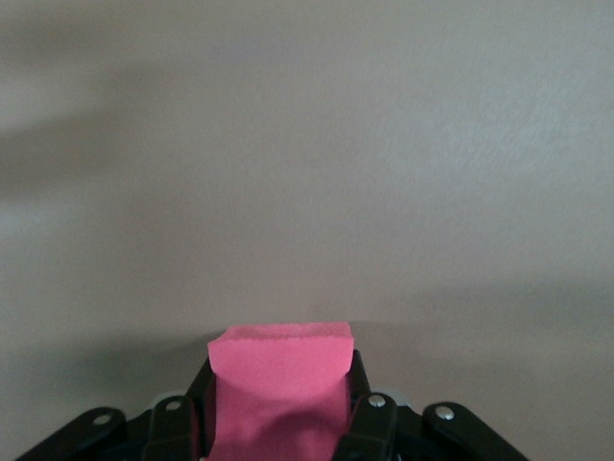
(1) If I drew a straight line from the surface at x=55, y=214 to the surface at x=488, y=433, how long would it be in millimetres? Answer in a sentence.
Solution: That's roughly 251 millimetres.
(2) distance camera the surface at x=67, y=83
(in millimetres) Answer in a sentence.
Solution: It's about 230 millimetres away.
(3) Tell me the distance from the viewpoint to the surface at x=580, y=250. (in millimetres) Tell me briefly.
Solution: 208 millimetres or so.
